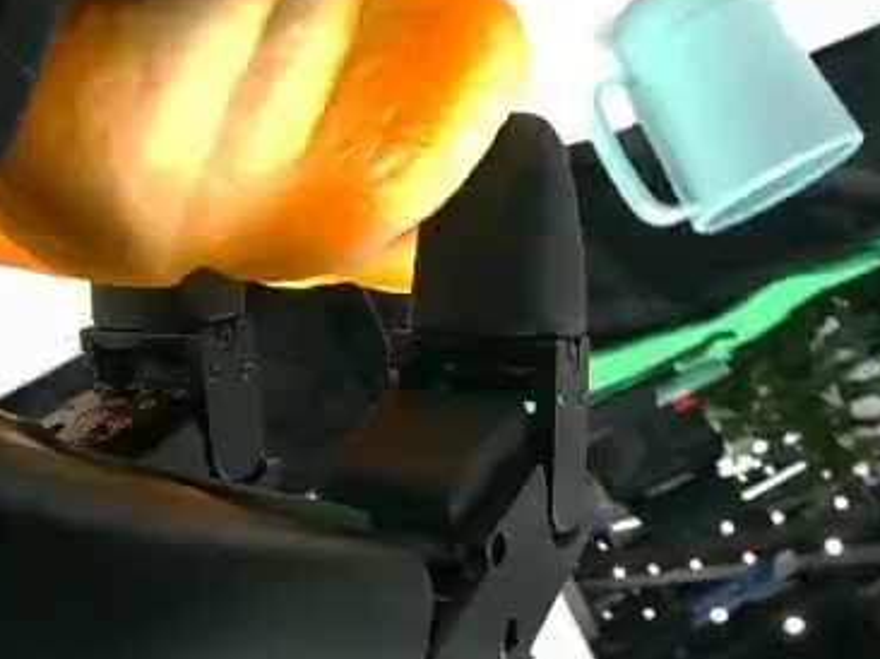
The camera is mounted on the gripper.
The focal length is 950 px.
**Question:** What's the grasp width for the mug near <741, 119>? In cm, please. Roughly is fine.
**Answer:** approx. 9 cm

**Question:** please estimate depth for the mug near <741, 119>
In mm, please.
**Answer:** approx. 381 mm

